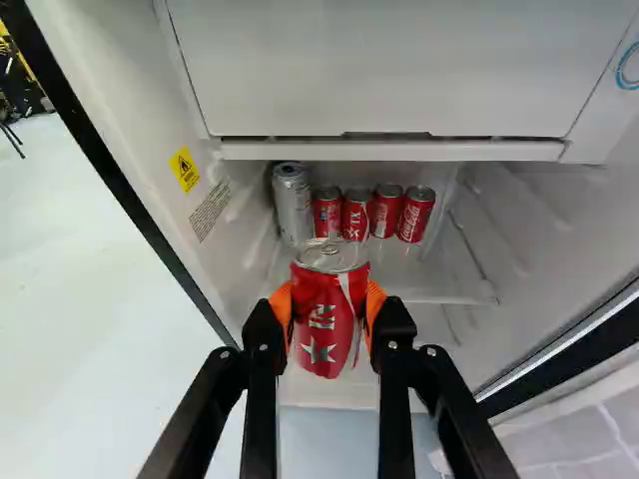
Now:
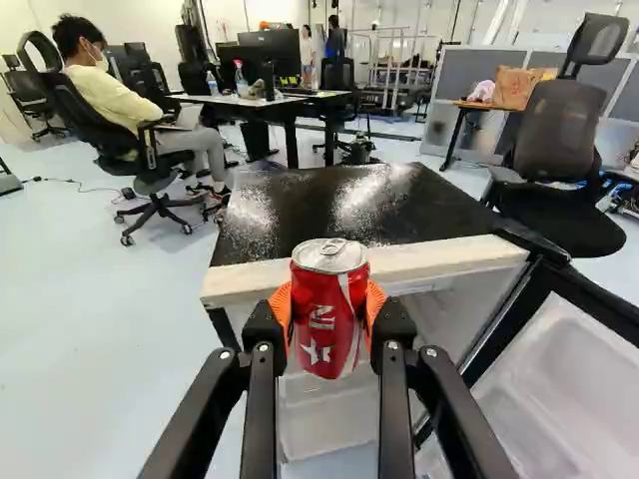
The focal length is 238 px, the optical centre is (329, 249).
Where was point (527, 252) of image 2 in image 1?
out of view
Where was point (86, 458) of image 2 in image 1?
[82, 349]
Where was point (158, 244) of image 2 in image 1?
hidden
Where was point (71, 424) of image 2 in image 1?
[80, 315]
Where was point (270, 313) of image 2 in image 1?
on the gripper
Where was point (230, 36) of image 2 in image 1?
out of view
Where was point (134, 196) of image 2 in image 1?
hidden
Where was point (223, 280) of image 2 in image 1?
out of view
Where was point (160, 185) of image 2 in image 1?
hidden
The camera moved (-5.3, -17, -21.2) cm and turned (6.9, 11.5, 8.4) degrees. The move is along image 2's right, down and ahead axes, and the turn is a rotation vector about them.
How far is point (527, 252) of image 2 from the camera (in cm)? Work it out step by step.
Match in image 1: out of view, so can't triangulate
Depth ≈ 32.5 cm
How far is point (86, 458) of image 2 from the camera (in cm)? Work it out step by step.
Match in image 1: (82, 349)
Lens distortion: too large to triangulate
Depth ≈ 73.2 cm
